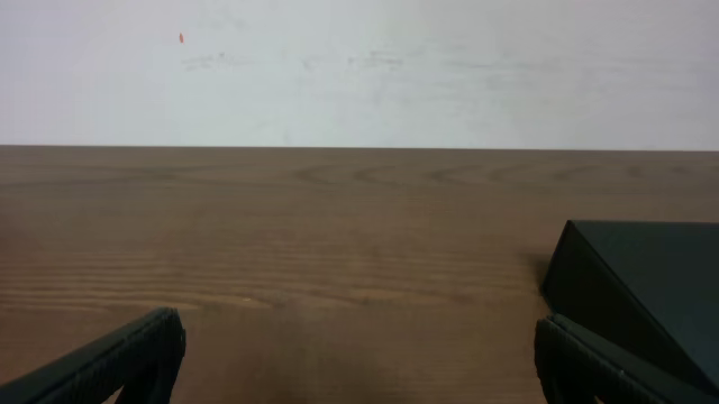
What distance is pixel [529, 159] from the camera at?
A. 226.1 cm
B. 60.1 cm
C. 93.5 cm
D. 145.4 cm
B
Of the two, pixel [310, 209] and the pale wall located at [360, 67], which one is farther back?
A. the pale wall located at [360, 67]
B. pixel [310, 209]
A
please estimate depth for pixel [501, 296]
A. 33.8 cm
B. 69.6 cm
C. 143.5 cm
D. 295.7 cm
A
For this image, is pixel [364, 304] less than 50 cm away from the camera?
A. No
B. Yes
B
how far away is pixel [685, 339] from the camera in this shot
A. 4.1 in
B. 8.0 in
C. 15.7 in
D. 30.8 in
B
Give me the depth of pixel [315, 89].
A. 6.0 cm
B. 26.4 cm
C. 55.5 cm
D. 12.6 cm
C
